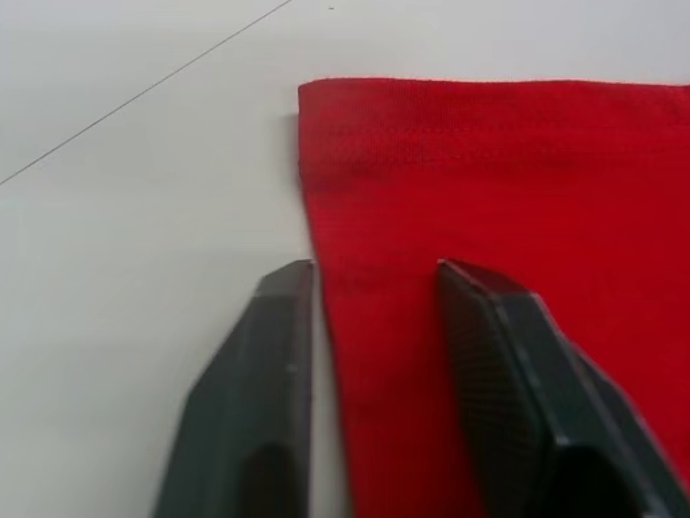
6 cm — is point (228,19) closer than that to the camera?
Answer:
no
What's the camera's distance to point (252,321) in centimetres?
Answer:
approximately 7.0 cm
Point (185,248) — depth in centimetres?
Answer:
approximately 10.8 cm
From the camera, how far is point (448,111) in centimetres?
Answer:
approximately 11.4 cm
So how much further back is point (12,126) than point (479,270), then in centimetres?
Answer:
approximately 3.0 cm
